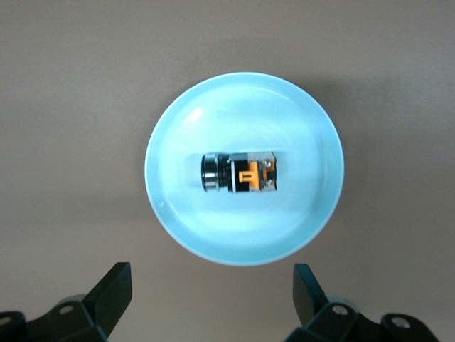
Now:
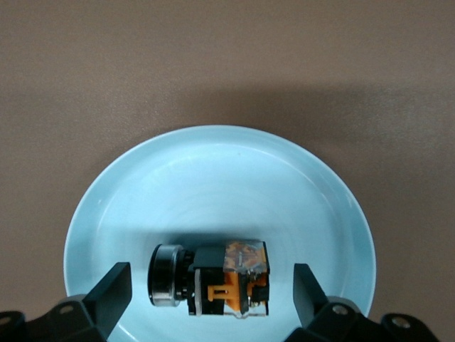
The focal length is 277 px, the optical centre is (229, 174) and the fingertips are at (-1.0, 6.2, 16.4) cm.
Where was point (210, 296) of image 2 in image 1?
[241, 178]
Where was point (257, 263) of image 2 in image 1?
[268, 157]
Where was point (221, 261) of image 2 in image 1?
[246, 157]
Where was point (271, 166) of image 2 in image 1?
[275, 100]
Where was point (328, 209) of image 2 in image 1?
[312, 127]
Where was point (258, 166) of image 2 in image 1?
[266, 101]
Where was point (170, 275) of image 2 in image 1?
[215, 169]
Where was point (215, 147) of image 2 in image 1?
[237, 90]
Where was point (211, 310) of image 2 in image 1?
[241, 188]
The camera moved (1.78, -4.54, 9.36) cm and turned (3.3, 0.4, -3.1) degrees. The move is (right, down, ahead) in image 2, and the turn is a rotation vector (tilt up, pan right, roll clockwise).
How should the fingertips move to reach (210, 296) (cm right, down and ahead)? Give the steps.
Same point in image 1: (241, 178)
Lens distortion: small
Without the rotation = (241, 178) rotated by (-3.3, -0.4, 3.1) degrees = (238, 195)
Parallax in y = 195 - 296 = -101 px
Pixels from centre = 195 - 174 = 21 px
Depth = (focal length · move down - pixels from centre · move ahead) / parallax = (277 · (-4.54) - 21 · 9.36) / (-101) = (-1257.58 - 196.56) / (-101) = -1454.14 / (-101) = 14.4 cm
Right of the camera = (x - centre x) · depth / focal length = (210 - 229) · 14.4 / 277 = -1.0 cm
Down from the camera = (y - centre y) · depth / focal length = (296 - 174) · 14.4 / 277 = 6.3 cm
From the fingertips = (right, down, depth) - fingertips = (-1.0, 6.3, 14.4) - (-1.0, 6.2, 16.4) = (0.0, 0.1, -2.0) cm
Between the fingers? yes
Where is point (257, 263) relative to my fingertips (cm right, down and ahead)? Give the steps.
Same point in image 1: (268, 157)
Lens distortion: small
Without the rotation = (268, 157) rotated by (-3.3, -0.4, 3.1) degrees = (266, 175)
Parallax in y = 175 - 263 = -88 px
Pixels from centre = 175 - 174 = 1 px
Depth = (focal length · move down - pixels from centre · move ahead) / parallax = (277 · (-4.54) - 1 · 9.36) / (-88) = (-1257.58 - 9.36) / (-88) = -1266.94 / (-88) = 14.4 cm
Right of the camera = (x - centre x) · depth / focal length = (257 - 229) · 14.4 / 277 = 1.5 cm
Down from the camera = (y - centre y) · depth / focal length = (263 - 174) · 14.4 / 277 = 4.6 cm
From the fingertips = (right, down, depth) - fingertips = (1.5, 4.6, 14.4) - (-1.0, 6.2, 16.4) = (2.5, -1.6, -2.0) cm
Between the fingers? maybe
